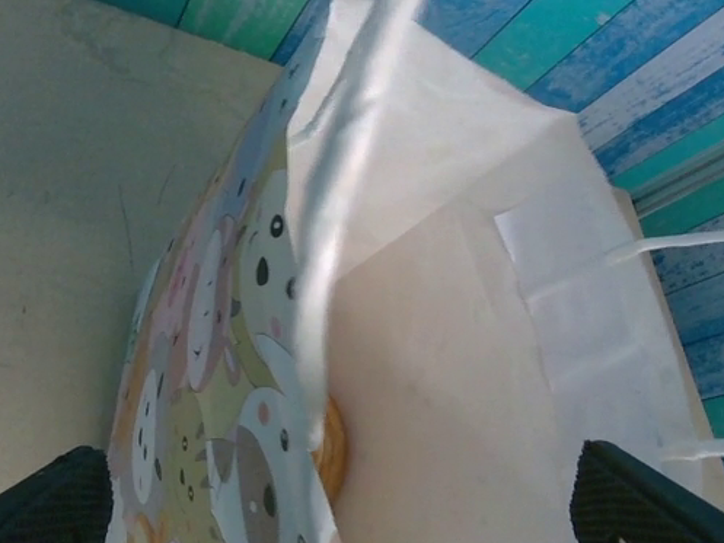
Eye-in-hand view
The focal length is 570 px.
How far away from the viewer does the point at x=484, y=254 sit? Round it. 11in.
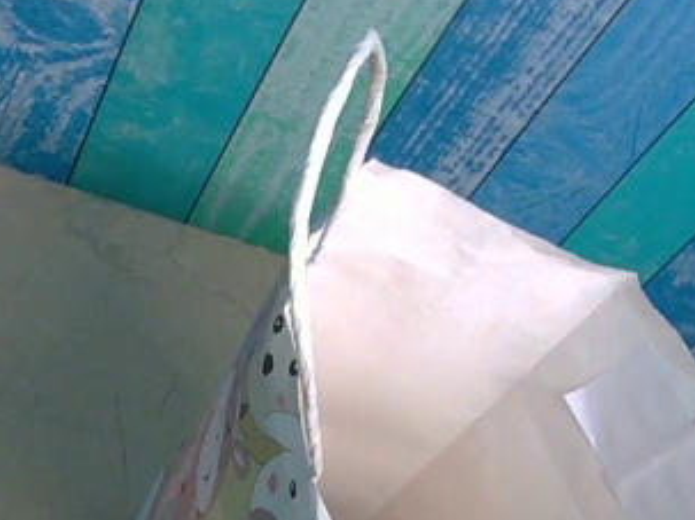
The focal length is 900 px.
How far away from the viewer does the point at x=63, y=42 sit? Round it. 23in.
